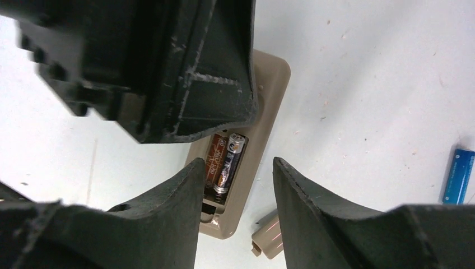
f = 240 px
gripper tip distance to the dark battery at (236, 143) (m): 0.016
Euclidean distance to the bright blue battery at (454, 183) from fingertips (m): 0.155
